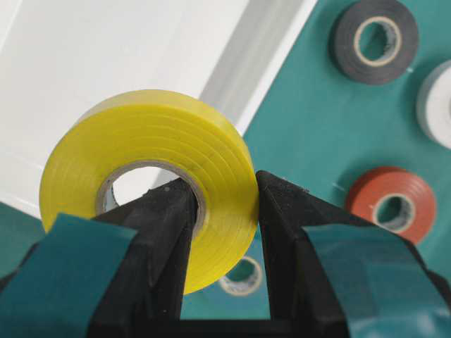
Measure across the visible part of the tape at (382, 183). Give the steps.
Actual size ~ 7.4 cm
Edge pixels: (357, 181), (434, 218)
Size in pixels = sqrt((434 - 357)**2 + (218 - 181)**2) = 85 px
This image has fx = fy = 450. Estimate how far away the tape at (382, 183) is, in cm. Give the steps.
Depth = focal length * actual size / size in pixels = 450 * 7.4 / 85 = 39.2 cm
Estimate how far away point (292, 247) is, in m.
0.097
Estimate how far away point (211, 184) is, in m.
0.146
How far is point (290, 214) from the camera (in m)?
0.114
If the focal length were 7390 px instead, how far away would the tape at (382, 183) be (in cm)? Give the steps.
Depth = focal length * actual size / size in pixels = 7390 * 7.4 / 85 = 643.4 cm
